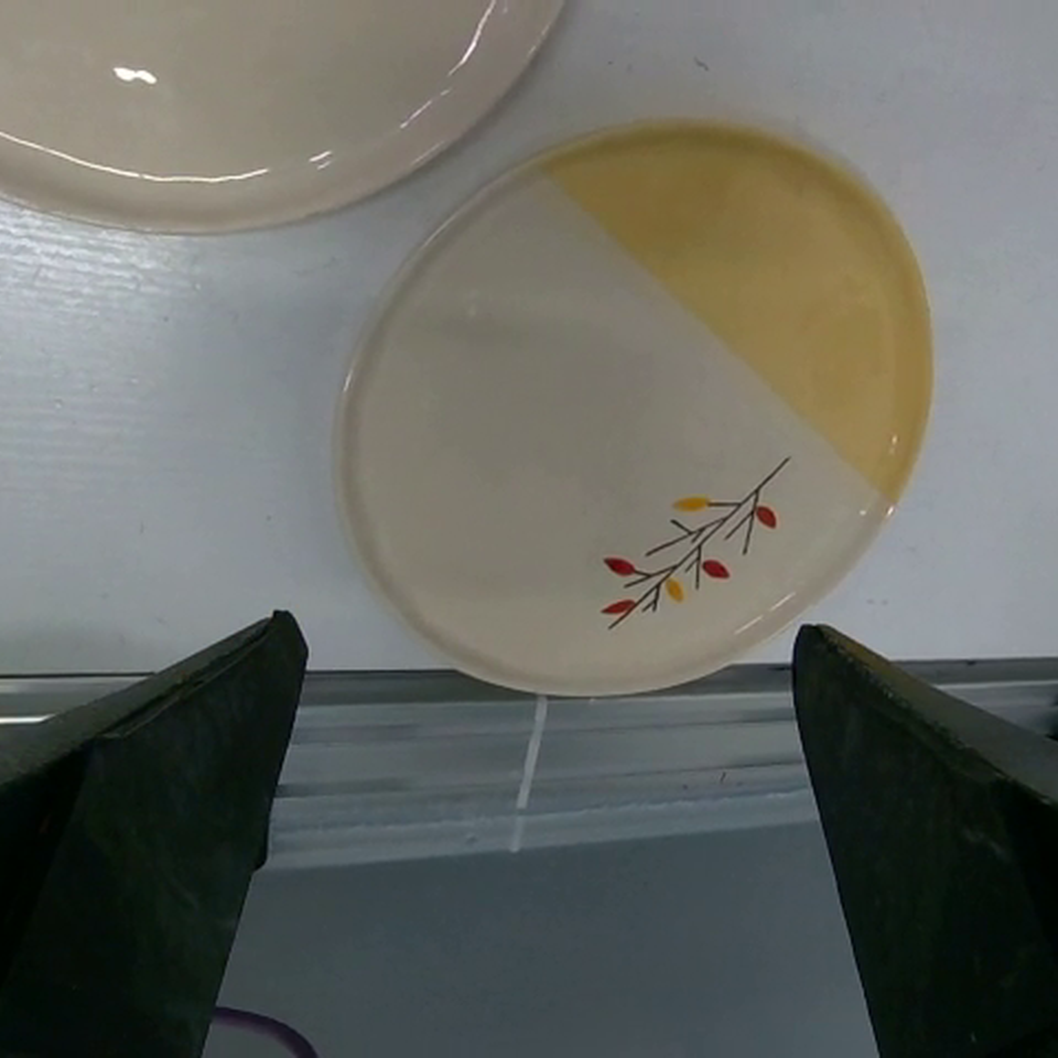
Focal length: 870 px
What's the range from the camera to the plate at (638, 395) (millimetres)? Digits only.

286

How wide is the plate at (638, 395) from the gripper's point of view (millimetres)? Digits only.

210

